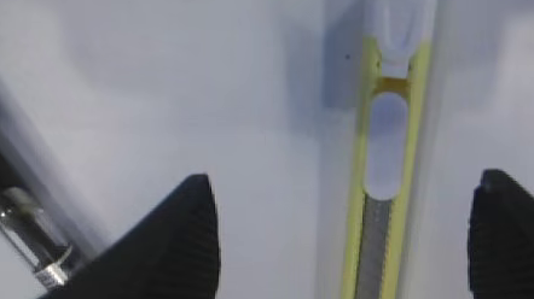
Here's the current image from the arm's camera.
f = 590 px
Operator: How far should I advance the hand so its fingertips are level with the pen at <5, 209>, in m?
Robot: Approximately 0.026 m
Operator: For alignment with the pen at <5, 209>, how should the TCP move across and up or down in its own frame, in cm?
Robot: Left 8.4 cm, then down 2.3 cm
